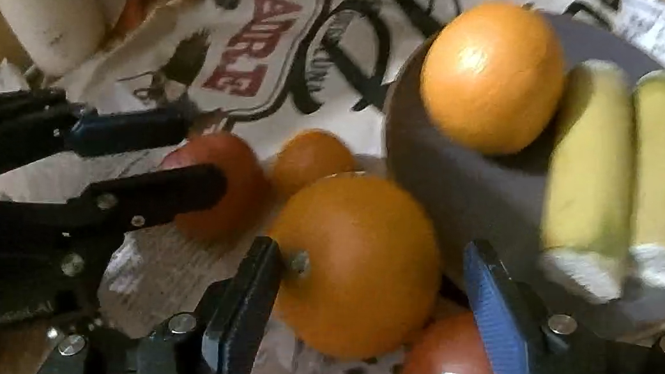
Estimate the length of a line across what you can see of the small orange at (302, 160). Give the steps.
Real span ≈ 3.3 cm
Opposite edges: (271, 173), (344, 144)
Apparent span = sqrt((344 - 271)^2 + (173 - 144)^2) = 79 px
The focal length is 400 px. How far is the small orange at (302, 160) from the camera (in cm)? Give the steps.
Distance from the camera = focal length * real span / apparent span = 400 * 3.3 / 79 = 16.7 cm
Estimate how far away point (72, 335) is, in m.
0.061
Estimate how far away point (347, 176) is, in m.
0.130
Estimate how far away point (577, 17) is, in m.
0.240
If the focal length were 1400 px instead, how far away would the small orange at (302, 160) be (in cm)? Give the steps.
Distance from the camera = focal length * real span / apparent span = 1400 * 3.3 / 79 = 58.5 cm
